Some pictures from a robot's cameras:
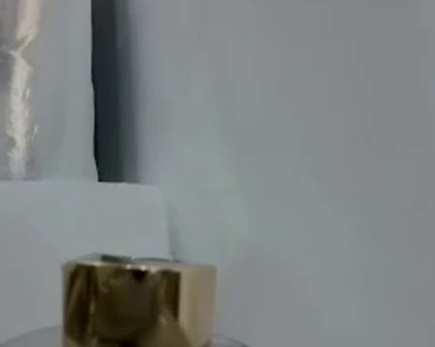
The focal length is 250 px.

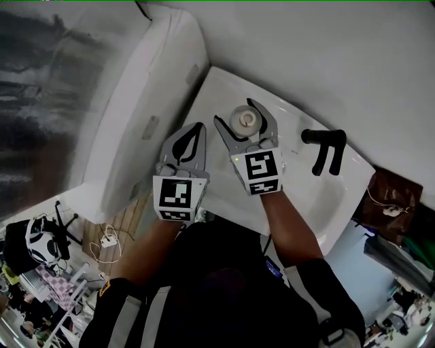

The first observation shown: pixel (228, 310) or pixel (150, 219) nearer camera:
pixel (228, 310)
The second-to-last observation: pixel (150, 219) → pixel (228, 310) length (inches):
4.6
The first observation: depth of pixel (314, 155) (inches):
7.1
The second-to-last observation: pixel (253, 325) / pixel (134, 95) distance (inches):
12.4
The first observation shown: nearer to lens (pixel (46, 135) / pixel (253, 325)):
pixel (253, 325)
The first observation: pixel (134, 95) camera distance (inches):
13.7
